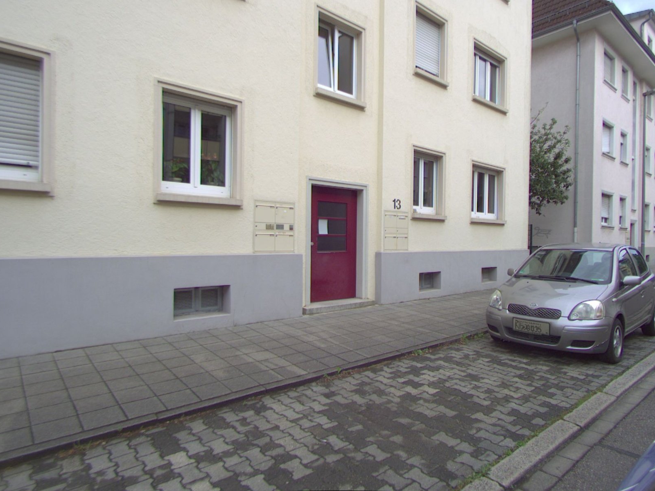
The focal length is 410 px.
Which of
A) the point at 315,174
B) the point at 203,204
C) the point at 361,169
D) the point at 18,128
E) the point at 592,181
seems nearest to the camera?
the point at 18,128

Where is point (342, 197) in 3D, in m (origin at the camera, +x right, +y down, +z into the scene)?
(0.30, -0.91, 7.98)

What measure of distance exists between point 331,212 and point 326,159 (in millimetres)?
2034

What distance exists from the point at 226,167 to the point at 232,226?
2.92ft

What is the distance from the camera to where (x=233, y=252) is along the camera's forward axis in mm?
6132

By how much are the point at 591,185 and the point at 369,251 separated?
1347cm

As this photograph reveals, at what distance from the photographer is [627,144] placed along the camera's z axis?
64.6 feet

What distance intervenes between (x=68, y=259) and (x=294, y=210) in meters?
3.30

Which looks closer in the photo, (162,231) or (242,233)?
(162,231)

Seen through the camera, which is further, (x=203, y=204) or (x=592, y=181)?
(x=592, y=181)

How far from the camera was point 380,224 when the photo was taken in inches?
327

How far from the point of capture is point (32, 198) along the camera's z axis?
4674 mm

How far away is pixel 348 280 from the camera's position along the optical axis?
8.12 meters

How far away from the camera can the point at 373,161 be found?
8281mm

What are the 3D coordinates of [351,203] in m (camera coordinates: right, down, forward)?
(0.48, -0.81, 8.12)

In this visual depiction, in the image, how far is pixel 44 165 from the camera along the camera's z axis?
4.73 metres

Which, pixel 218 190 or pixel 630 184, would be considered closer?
pixel 218 190

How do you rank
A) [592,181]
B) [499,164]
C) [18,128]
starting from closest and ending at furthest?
[18,128], [499,164], [592,181]

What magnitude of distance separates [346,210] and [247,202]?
7.87 ft

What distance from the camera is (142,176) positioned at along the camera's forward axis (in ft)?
17.7

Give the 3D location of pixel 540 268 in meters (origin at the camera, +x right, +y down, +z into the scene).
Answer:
(3.79, 0.39, 7.11)

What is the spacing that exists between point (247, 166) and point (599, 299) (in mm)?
5155

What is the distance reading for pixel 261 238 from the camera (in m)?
6.48
